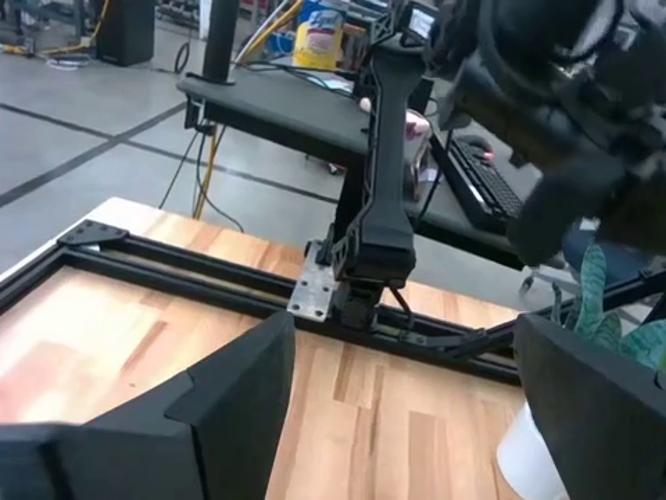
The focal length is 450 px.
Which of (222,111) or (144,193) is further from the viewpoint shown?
(144,193)

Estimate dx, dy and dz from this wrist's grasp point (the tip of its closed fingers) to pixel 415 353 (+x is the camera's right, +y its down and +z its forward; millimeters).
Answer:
(88, 112, 457)

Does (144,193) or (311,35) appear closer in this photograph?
(311,35)

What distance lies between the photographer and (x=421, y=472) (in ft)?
1.435

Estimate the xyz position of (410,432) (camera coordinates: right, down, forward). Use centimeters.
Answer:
(8.3, 19.6, 47.5)

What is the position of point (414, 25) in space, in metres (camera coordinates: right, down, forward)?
(0.085, -0.232, 0.460)

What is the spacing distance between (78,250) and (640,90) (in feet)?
1.983

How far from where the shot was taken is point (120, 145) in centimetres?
285.5

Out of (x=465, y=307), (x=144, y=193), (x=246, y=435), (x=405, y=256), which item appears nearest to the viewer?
(x=246, y=435)

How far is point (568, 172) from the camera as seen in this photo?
20.2 centimetres

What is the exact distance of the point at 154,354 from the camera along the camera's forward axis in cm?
49.3

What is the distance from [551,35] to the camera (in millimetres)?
250

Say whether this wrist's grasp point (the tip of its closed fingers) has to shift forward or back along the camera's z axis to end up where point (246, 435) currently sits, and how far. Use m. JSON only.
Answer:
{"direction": "back", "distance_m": 0.033}

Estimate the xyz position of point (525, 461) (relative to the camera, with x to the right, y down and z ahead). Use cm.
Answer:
(19.1, 21.0, 42.9)

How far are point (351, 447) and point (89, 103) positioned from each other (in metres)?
3.540

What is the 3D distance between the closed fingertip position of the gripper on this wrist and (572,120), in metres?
0.212

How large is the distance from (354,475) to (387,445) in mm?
53

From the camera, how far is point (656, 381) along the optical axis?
6.7 cm

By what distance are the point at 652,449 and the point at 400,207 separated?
1.494 ft

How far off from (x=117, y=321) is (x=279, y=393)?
48.7 centimetres

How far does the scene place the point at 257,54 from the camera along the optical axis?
39.80 inches

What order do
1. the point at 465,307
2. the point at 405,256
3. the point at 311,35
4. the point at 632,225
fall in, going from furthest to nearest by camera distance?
the point at 311,35 > the point at 465,307 > the point at 405,256 > the point at 632,225

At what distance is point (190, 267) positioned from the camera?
61.9cm

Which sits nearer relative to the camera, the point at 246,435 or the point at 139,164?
the point at 246,435

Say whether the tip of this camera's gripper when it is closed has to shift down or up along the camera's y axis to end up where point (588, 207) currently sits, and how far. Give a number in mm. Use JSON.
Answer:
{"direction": "up", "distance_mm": 39}

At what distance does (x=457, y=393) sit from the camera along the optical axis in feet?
1.763

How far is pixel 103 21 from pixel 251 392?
181.80 inches
